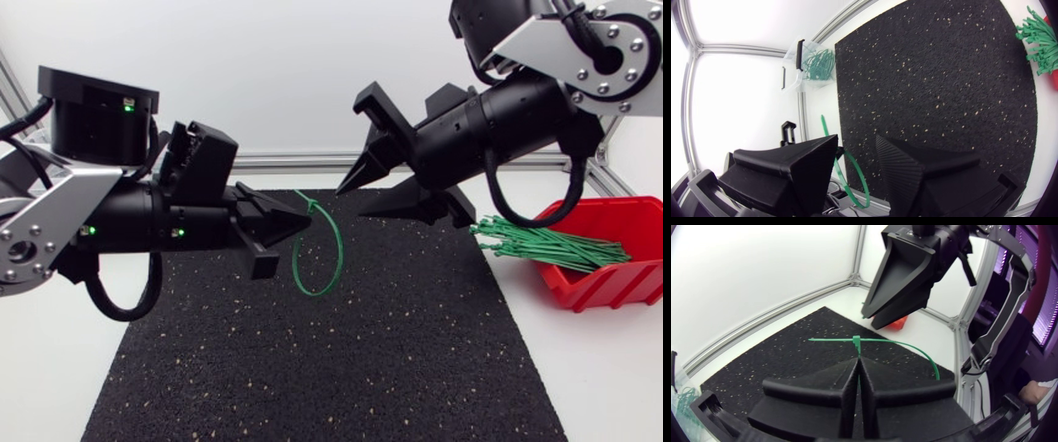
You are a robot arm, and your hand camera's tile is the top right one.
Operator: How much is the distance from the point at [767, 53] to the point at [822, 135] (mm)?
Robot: 565
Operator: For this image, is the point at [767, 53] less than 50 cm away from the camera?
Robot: no
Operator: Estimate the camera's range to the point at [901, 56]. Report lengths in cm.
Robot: 32.1
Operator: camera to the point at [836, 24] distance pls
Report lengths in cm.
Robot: 51.5
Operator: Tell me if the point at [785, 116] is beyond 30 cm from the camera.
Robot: yes
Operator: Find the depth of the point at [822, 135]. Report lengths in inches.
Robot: 24.7
